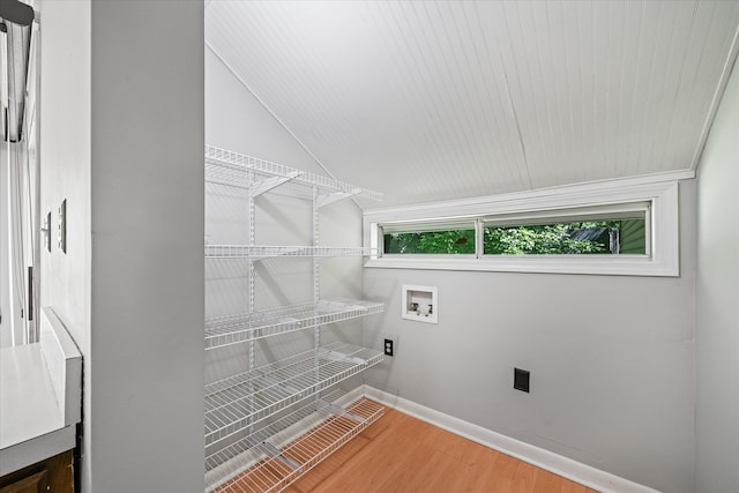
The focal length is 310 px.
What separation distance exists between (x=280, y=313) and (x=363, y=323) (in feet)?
2.84

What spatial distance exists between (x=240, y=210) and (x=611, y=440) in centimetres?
227

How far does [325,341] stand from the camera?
2.24 meters

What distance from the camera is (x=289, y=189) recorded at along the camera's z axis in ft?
6.51

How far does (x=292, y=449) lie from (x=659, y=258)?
7.22 ft

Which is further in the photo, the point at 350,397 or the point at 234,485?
the point at 350,397

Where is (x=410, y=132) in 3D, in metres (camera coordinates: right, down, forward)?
(0.22, -0.61, 1.67)

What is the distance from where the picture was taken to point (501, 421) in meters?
1.89

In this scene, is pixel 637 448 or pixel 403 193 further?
pixel 403 193

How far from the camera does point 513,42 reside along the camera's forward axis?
1124 mm

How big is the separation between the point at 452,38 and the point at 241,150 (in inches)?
46.7

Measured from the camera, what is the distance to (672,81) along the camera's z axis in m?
1.10

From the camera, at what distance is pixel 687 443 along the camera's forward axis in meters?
1.42

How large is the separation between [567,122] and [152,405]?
5.47ft

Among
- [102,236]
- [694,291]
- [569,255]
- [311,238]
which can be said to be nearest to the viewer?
[102,236]

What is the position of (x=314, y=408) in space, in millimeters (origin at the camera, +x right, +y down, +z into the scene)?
(-374, 1102, 2131)

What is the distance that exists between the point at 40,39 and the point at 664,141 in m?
2.28

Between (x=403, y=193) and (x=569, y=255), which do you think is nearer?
(x=569, y=255)

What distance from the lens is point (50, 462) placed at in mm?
473

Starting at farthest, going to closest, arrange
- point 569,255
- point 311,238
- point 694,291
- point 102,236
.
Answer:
point 311,238, point 569,255, point 694,291, point 102,236

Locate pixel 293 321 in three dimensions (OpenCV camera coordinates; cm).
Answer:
(-38, 38, 157)

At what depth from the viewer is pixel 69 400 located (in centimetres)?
46

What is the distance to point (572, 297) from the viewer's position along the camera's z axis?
1.69m
